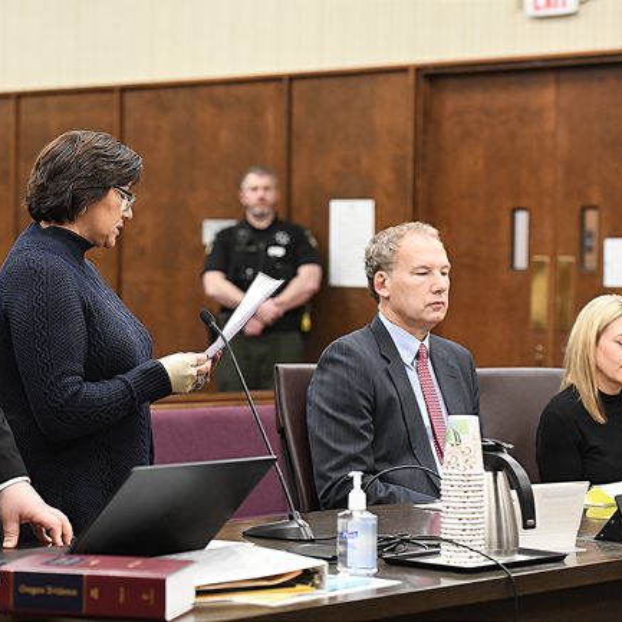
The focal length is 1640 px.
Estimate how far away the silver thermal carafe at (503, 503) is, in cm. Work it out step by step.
Edges: (506, 443), (511, 555)
Physical size ≈ 20.9 cm
Apparent size = √((511 − 506)² + (555 − 443)²) = 112 px
Depth = focal length × physical size / apparent size = 1640 × 20.9 / 112 = 306.0 cm
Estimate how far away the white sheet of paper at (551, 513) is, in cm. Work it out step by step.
Edges: (553, 482), (553, 551)
Physical size ≈ 13.2 cm
Apparent size = 551 − 482 = 69 px
Depth = focal length × physical size / apparent size = 1640 × 13.2 / 69 = 313.7 cm
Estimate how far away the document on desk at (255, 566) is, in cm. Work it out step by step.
Edges: (164, 557), (325, 562)
Physical size ≈ 26.1 cm
Apparent size = √((325 − 164)² + (562 − 557)²) = 161 px
Depth = focal length × physical size / apparent size = 1640 × 26.1 / 161 = 265.9 cm
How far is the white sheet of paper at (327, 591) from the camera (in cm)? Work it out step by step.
Edges: (232, 603), (379, 578)
Physical size ≈ 23.8 cm
Apparent size = √((379 − 232)² + (603 − 578)²) = 149 px
Depth = focal length × physical size / apparent size = 1640 × 23.8 / 149 = 262.0 cm
